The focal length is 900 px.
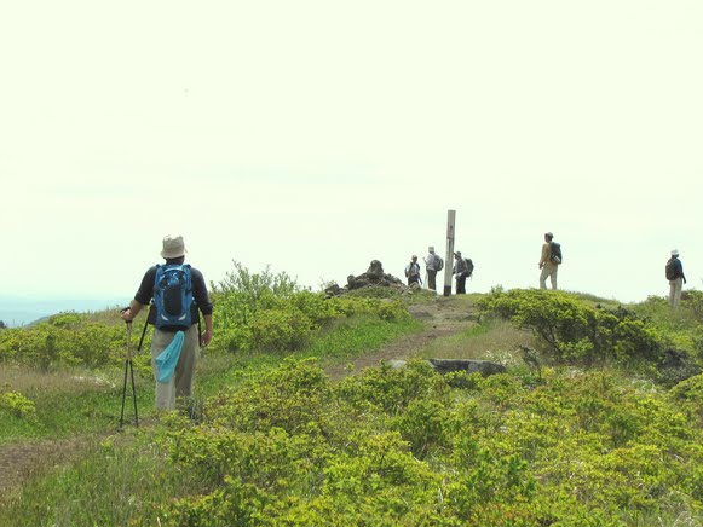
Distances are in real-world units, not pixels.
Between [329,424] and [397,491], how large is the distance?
245 centimetres

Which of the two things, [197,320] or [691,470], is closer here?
[691,470]

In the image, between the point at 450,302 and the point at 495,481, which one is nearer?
the point at 495,481

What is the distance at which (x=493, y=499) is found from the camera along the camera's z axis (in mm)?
5875

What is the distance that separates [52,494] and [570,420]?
501 centimetres

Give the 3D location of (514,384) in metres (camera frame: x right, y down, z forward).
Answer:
(1.97, 1.47, 10.74)

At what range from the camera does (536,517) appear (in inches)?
217

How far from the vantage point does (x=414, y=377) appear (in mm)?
10434

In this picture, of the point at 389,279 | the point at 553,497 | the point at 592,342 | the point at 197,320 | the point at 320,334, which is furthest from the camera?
the point at 389,279

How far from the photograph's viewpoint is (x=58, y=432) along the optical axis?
35.5 feet

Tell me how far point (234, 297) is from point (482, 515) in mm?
17871

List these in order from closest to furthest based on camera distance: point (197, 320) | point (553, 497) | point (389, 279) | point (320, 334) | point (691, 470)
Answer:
point (553, 497), point (691, 470), point (197, 320), point (320, 334), point (389, 279)

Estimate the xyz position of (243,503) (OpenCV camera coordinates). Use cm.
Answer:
(-68, 152, 570)

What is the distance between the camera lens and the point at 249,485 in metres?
5.87

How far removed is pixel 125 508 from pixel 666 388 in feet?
28.6

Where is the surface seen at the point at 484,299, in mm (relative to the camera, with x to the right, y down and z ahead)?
(3309, 892, 22239)

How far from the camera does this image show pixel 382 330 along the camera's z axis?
20540mm

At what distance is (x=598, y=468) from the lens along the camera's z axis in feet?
23.2

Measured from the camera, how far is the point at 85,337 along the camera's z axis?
16094mm

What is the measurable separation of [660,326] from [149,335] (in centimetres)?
1135

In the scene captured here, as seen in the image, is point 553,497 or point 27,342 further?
point 27,342

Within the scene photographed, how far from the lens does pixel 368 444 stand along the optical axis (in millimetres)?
7022

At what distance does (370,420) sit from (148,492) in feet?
10.1
